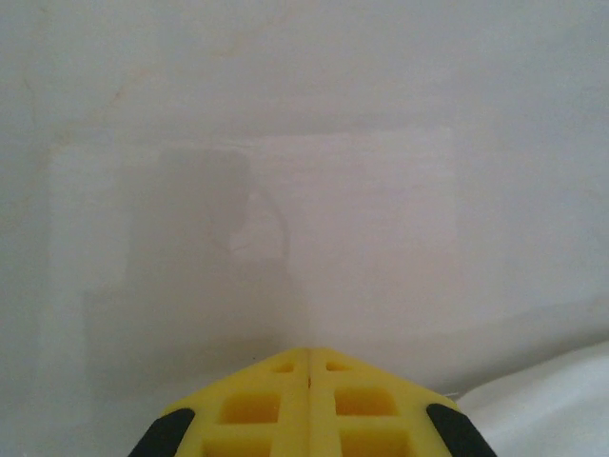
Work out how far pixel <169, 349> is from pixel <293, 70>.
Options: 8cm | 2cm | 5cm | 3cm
8cm
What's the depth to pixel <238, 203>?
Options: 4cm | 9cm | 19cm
9cm
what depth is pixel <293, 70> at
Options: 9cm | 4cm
9cm
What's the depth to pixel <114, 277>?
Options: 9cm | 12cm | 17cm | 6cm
9cm
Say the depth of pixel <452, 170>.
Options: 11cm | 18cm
11cm
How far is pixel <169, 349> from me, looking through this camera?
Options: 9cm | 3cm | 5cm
9cm
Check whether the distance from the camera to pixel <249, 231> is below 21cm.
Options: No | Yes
Yes
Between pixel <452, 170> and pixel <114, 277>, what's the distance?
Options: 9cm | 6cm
9cm
